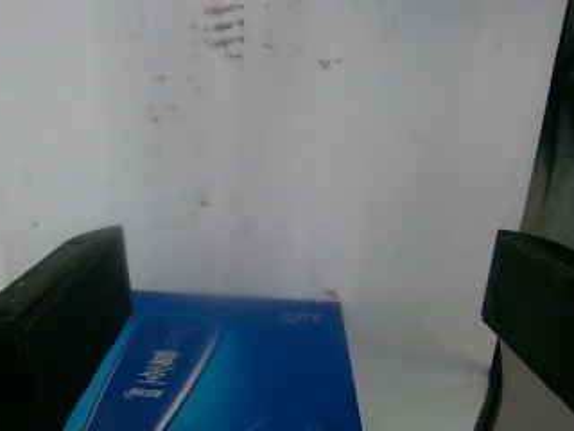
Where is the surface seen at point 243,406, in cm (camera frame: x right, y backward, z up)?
(-2.5, -21.9, -10.8)

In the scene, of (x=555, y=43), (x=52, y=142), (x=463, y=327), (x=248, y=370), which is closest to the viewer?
(x=248, y=370)

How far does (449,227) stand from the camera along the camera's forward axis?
0.322 meters

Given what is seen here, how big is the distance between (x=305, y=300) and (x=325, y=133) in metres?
0.144

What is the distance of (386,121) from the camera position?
0.301 meters

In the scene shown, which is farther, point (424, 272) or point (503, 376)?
point (503, 376)

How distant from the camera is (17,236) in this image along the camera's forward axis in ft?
1.102

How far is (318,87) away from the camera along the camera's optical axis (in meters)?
0.295

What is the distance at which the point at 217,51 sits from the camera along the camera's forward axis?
0.949 ft

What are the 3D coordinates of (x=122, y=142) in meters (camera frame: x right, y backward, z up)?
(-0.134, -0.310, 0.059)

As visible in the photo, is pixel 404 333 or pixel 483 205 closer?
pixel 483 205

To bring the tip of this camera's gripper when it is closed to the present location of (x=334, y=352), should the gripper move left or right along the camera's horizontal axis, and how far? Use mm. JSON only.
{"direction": "right", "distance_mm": 29}

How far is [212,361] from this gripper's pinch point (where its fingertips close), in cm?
17.5

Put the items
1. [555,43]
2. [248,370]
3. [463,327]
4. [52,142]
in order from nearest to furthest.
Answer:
[248,370], [555,43], [52,142], [463,327]

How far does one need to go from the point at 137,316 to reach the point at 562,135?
0.470 m

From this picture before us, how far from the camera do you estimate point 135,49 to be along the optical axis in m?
0.290

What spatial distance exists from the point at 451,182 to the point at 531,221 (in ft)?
0.591

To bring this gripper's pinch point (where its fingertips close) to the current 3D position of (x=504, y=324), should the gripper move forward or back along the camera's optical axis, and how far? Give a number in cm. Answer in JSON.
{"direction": "back", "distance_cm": 2.3}

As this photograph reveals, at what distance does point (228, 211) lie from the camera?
12.73 inches

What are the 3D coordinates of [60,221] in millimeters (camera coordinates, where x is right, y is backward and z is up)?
(-200, -331, -6)

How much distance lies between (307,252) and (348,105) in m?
0.123

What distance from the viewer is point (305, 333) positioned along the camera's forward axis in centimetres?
29.3

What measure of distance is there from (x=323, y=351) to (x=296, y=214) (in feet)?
0.356

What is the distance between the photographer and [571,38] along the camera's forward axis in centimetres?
41.2

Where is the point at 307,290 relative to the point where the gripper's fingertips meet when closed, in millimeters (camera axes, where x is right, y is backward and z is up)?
(14, -227, -57)

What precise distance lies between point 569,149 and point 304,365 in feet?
1.232

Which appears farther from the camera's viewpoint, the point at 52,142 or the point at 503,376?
the point at 503,376
